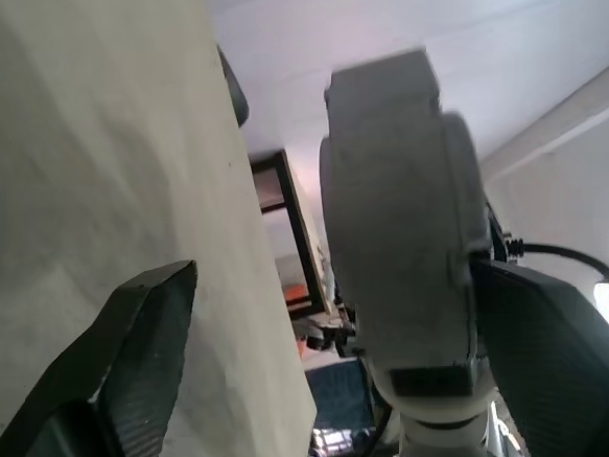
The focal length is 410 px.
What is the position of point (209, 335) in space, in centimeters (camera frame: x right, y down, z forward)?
(-6.0, 6.8, 25.5)

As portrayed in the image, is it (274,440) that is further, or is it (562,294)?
(274,440)

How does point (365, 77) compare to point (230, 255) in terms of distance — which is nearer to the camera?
point (365, 77)

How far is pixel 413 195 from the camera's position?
9.7 cm

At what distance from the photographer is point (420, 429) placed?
0.643ft

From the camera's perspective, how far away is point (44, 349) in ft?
0.366

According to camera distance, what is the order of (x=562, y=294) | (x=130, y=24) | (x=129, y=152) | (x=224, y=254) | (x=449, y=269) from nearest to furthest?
(x=562, y=294)
(x=449, y=269)
(x=129, y=152)
(x=130, y=24)
(x=224, y=254)

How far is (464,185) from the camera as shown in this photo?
0.095 metres

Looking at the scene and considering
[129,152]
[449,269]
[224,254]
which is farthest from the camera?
[224,254]

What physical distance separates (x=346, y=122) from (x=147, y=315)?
7.1cm

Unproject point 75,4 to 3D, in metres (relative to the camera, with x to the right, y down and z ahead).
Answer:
(-0.114, -0.112, 0.201)

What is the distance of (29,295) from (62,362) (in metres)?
0.068

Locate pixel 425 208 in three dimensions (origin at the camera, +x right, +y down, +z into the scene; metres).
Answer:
(0.028, -0.005, 0.096)

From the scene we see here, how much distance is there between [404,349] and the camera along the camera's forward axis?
0.343 ft

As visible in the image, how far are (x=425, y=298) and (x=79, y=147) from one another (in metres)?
0.147

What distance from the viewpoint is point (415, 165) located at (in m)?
0.098

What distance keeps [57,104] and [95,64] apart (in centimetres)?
5.8

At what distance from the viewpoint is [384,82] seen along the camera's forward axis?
11.4 cm

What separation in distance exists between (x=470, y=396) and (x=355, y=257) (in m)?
0.111

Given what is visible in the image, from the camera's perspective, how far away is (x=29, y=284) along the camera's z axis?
0.115 m

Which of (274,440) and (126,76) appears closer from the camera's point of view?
(126,76)

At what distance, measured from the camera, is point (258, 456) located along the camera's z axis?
0.974 feet
